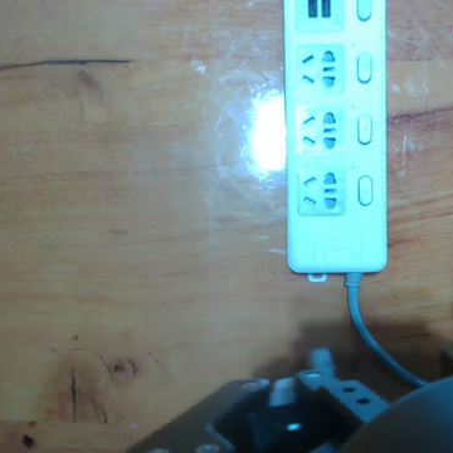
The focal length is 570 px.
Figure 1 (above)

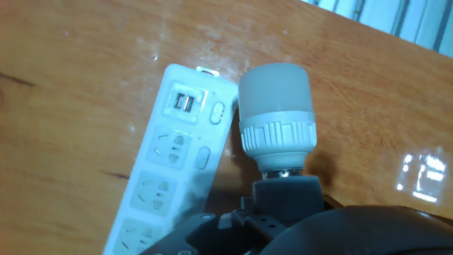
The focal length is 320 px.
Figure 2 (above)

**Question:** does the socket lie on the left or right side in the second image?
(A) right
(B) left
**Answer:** B

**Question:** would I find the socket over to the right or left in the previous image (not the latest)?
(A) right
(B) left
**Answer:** A

